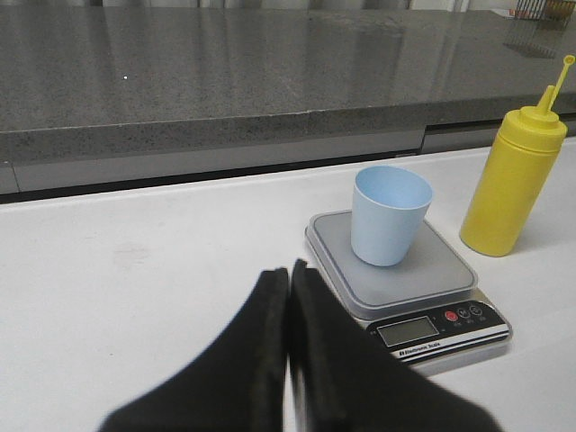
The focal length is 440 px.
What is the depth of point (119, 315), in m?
0.418
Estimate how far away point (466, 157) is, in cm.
74.5
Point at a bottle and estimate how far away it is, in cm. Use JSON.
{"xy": [531, 135], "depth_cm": 43.7}
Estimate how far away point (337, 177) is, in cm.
65.7
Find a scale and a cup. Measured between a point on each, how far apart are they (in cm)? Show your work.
Scale: pixel (423, 306), depth ≈ 42.8 cm
Cup: pixel (392, 197), depth ≈ 45.4 cm
Offset across the image ≈ 10.7 cm
Depth offset = 45.4 − 42.8 = 2.6 cm
Straight-line distance = √(offset across the image² + depth offset²) = √(10.7² + 2.6²) = 11.0 cm
